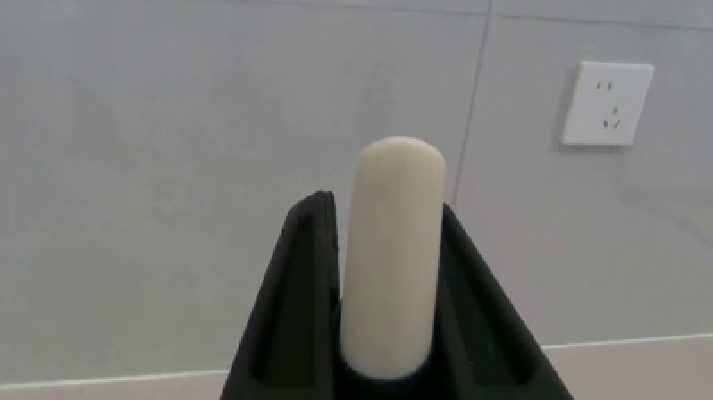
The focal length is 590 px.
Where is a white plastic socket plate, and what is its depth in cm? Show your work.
Location: (610, 91)
Opposite edges: (597, 143), (618, 64)
Apparent span = √((618 − 597)² + (143 − 64)²) = 82 px
True span ≈ 8.3 cm
Distance from the camera = focal length × true span / apparent span = 590 × 8.3 / 82 = 59.7 cm
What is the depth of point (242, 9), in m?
0.493
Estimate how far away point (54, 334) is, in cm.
58.2
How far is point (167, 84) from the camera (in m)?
0.504
